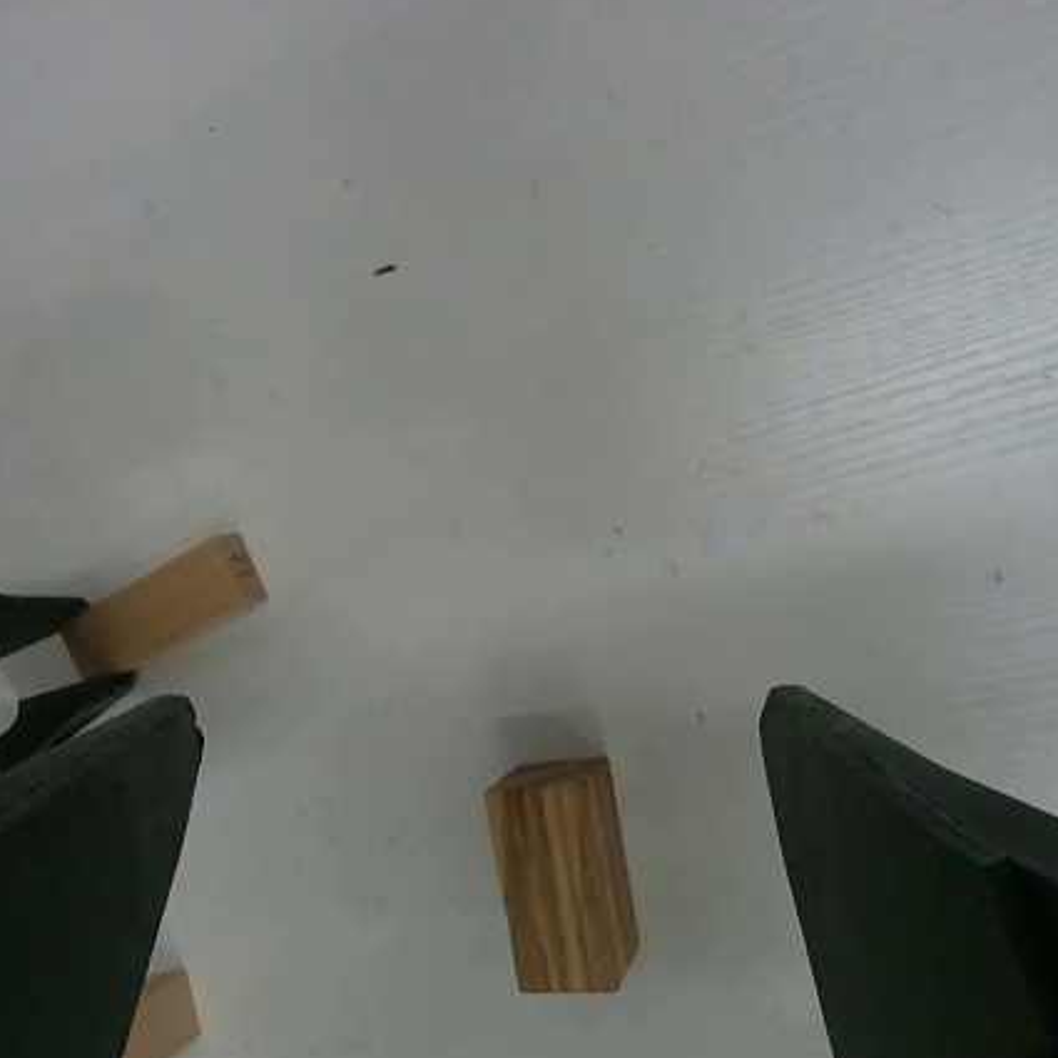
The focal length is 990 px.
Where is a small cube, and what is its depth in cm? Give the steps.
Position in the image: (553, 812)
Edge pixels: (503, 889), (626, 869)
Span in pixels = √((626 − 503)² + (889 − 869)²) = 125 px
Physical span ≈ 3.6 cm
Distance from the camera = focal length × physical span ÷ span in pixels = 990 × 3.6 ÷ 125 = 28.5 cm
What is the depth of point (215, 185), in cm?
32.3
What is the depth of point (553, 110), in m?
0.283
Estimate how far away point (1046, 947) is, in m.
0.071
